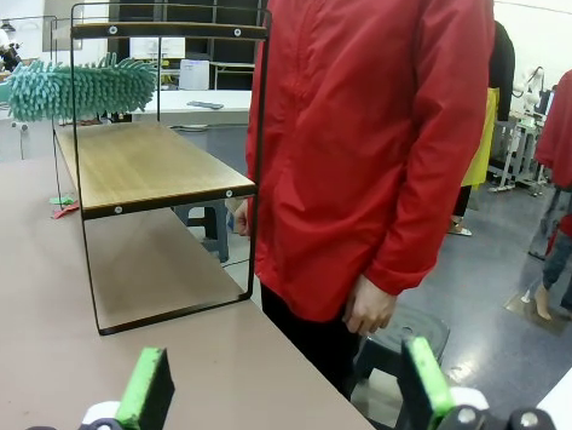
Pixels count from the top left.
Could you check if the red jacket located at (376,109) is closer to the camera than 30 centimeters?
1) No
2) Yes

1

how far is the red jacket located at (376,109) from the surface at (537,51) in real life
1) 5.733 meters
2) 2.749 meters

1

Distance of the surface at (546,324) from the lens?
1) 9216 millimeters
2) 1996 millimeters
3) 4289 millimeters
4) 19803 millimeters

2

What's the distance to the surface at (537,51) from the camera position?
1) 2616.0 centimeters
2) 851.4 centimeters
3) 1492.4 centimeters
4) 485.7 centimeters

4

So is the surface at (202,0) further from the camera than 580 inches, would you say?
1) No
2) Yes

1

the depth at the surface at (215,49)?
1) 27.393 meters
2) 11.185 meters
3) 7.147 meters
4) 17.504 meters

3

